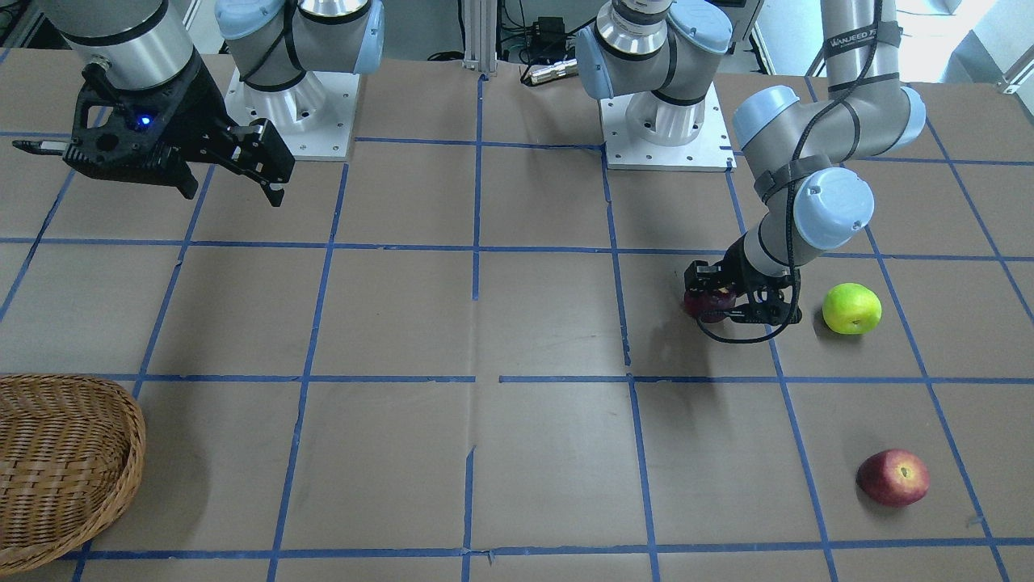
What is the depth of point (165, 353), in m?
0.850
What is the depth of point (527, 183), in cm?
104.6
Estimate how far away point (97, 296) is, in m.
0.896
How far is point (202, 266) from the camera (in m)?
0.931
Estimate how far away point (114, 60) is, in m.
0.397
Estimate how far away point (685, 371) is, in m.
0.876
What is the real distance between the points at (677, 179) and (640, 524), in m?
0.633
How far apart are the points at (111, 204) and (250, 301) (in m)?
0.340
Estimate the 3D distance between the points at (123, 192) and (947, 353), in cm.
142.0
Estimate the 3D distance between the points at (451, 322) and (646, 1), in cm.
55.5
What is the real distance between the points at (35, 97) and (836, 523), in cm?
158.0
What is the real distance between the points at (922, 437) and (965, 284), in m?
0.329
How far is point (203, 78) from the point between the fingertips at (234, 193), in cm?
15.4
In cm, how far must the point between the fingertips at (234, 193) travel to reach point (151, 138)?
17.6
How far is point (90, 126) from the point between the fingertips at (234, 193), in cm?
17.6
